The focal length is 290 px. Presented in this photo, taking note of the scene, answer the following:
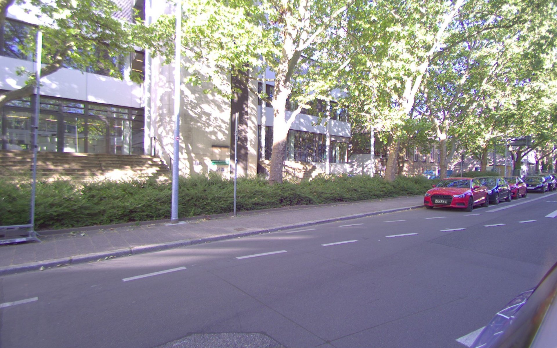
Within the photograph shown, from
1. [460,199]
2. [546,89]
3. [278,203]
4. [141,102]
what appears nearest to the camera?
[278,203]

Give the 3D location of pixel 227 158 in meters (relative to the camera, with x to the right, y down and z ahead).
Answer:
(-3.02, -0.77, 18.43)

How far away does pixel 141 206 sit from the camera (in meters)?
7.78

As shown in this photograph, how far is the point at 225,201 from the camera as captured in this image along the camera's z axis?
9.35m

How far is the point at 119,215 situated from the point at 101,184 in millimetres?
1256

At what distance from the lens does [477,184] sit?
12669 millimetres

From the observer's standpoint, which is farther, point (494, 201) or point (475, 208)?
point (494, 201)

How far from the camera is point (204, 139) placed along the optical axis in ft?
57.1

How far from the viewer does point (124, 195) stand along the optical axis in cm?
803

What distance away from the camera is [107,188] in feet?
26.1

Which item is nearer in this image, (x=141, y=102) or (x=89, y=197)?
(x=89, y=197)

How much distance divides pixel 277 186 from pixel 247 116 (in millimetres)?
9411

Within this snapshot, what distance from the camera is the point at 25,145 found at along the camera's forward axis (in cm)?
1605

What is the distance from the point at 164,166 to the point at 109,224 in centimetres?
975

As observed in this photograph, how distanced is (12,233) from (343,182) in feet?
42.1

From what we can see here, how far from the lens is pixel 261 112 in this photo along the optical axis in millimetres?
21485

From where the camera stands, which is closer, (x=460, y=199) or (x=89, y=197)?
(x=89, y=197)

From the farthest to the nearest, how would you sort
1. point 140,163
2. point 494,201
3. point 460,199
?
point 494,201, point 140,163, point 460,199

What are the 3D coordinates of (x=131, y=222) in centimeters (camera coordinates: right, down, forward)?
(-370, 130, 745)

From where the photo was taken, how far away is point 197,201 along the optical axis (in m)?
9.01

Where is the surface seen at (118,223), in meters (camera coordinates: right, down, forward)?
(-3.93, 1.29, 7.25)

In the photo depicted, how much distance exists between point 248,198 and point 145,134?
921cm

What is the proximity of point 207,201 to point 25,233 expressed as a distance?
446 cm
